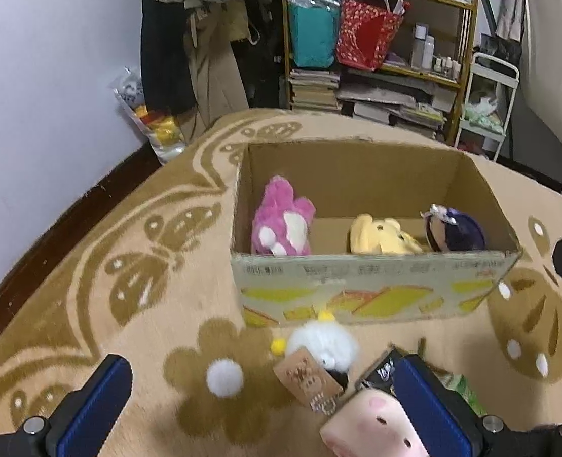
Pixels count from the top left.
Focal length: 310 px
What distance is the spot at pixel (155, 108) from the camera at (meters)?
Approx. 1.047 m

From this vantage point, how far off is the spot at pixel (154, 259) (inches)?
Approx. 13.9 in

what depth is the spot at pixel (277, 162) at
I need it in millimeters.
Approx. 314 mm

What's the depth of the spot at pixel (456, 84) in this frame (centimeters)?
Approx. 93.2 cm

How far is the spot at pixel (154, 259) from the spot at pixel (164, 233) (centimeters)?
Approx. 4.6 cm

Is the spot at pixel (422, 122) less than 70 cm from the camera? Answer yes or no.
No

